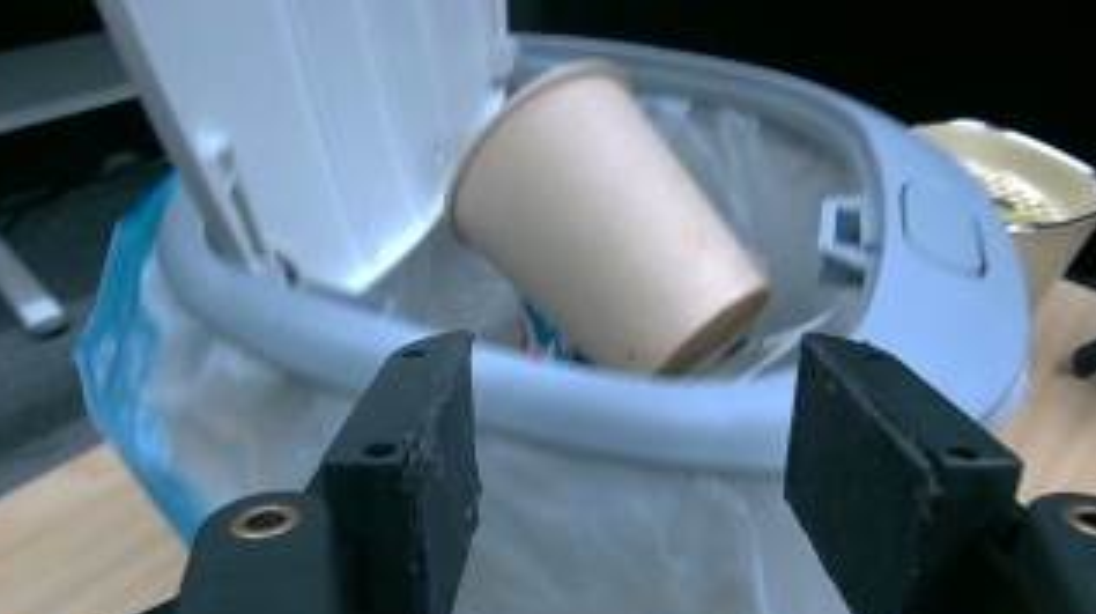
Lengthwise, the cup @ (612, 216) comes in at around 3.6 inches.
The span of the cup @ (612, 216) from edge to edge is 2.3 inches.
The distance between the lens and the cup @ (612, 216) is 8.1 inches.
